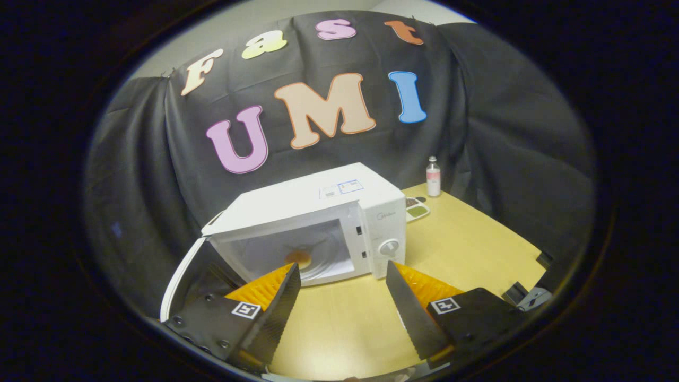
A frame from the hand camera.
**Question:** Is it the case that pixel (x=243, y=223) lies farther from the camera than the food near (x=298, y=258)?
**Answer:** No.

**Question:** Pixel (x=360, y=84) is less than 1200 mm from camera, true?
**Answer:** Yes.

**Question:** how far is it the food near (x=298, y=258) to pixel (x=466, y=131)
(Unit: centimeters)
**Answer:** About 104.3 cm.

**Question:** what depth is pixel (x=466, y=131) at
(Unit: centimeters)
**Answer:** Approximately 67.2 cm.

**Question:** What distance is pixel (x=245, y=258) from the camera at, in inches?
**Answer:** Depth: 15.0 in.

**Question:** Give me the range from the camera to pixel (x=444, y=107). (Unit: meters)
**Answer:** It's 0.610 m away.

